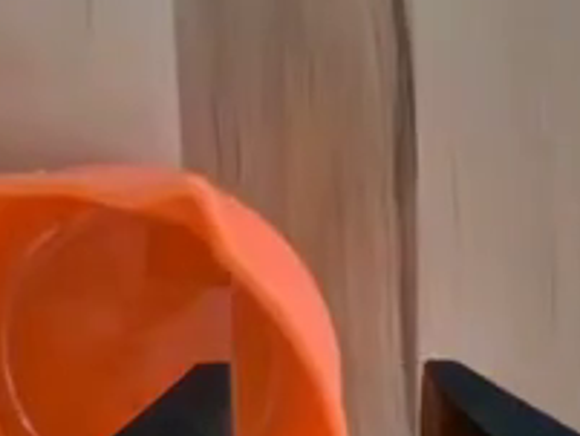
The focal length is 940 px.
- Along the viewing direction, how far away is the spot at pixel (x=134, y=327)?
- 18.2 cm
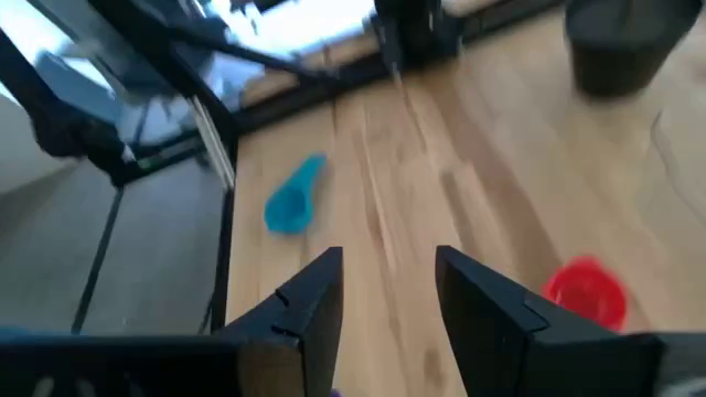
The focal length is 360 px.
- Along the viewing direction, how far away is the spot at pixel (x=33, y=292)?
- 204.7 cm
